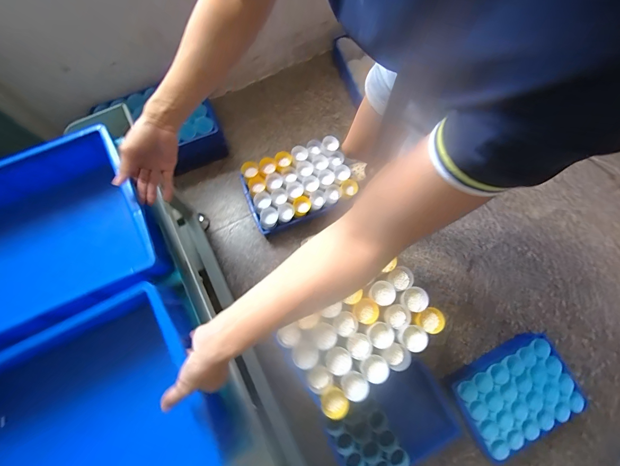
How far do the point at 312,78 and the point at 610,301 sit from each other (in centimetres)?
150.3

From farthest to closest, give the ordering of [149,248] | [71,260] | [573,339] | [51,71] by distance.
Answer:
1. [573,339]
2. [51,71]
3. [71,260]
4. [149,248]

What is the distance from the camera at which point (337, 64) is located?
1372mm

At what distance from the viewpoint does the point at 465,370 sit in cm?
108.2

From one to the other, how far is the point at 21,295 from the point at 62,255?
0.086 metres

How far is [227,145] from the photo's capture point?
1.289 m

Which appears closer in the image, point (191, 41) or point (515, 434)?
point (191, 41)

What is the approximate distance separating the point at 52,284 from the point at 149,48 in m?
0.919

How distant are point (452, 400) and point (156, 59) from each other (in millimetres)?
1594

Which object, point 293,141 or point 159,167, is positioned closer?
point 159,167

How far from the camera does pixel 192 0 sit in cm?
105.7

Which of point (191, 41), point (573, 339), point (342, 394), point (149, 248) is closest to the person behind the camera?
point (191, 41)

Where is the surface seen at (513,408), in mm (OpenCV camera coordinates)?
(670, 577, 995)

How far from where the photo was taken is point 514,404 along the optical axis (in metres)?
1.001

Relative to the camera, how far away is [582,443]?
1041 mm

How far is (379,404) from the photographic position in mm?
988

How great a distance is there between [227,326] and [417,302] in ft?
1.862

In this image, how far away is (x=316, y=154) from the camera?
1.133 m

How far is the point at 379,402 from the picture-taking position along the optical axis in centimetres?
99.0

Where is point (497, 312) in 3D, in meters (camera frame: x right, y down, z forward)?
(0.716, 0.305, 1.156)

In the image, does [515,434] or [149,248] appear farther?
[515,434]

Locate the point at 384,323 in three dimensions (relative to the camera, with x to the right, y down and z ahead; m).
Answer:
(0.193, 0.234, 0.785)

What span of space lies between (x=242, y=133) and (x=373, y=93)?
0.810 meters
